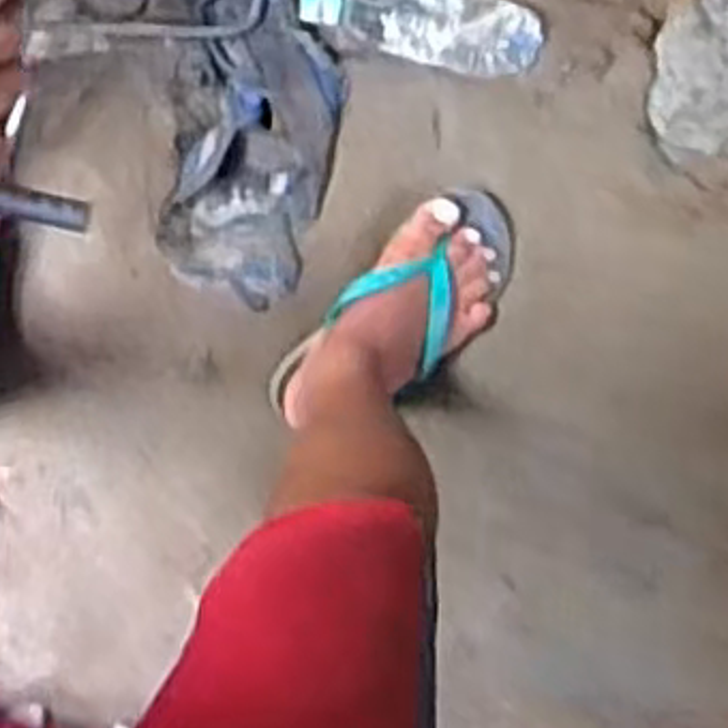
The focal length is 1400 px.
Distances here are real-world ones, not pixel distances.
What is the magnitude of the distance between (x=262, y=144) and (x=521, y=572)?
44.6 centimetres

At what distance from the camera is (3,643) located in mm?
1317

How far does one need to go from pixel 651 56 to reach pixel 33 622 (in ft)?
2.480

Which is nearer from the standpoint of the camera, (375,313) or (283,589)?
(283,589)

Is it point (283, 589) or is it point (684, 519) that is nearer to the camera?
point (283, 589)

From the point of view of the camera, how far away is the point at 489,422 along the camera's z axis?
4.154ft

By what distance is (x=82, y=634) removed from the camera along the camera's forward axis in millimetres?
1319

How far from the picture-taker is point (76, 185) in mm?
1179

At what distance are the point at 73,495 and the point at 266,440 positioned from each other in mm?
184

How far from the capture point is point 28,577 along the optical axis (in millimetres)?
1305

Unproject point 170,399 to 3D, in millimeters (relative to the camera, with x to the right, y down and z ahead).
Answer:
(-173, 31, 1258)

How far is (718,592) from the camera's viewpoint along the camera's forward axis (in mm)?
1308

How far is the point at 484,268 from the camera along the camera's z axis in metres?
1.232

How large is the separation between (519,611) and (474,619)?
0.042 m

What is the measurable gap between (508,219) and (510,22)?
0.171 meters

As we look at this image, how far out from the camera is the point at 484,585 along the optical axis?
128.4 centimetres

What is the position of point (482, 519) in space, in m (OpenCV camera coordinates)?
(0.104, 0.135, 1.281)

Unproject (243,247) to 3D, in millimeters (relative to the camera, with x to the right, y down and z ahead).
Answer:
(-107, -103, 1229)

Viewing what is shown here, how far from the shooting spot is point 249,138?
1.210 m

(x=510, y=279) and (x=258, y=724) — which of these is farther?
(x=510, y=279)

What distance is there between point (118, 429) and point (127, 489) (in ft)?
0.189
